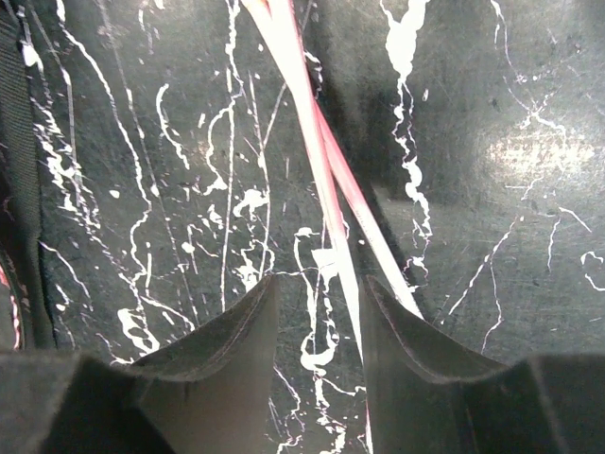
Depth reading at the spot at pixel <409, 122>?
[1] 0.16 m
[2] 0.10 m
[3] 0.27 m
[4] 0.46 m
[1] 0.16 m
What is the Euclidean distance between the spot at pixel <146, 117> and the spot at pixel <406, 143>?
[1] 0.52 m
[2] 0.25 m
[3] 0.12 m
[4] 1.08 m
[3] 0.12 m
whats closer to the camera the spot at pixel <514, 353> or the spot at pixel <406, 143>
[1] the spot at pixel <406, 143>
[2] the spot at pixel <514, 353>
[1] the spot at pixel <406, 143>
What's the range from the camera to the spot at pixel <146, 117>?
[1] 0.29 m
[2] 0.20 m
[2] 0.20 m
Give me the range from the camera to the spot at pixel <589, 85>.
[1] 0.14 m
[2] 0.06 m
[1] 0.14 m
please estimate depth for the spot at pixel <410, 289>
[1] 0.20 m
[2] 0.44 m
[1] 0.20 m
From where this photo was taken, how far away is the spot at pixel <378, 225>?
[1] 0.19 m
[2] 0.29 m
[1] 0.19 m
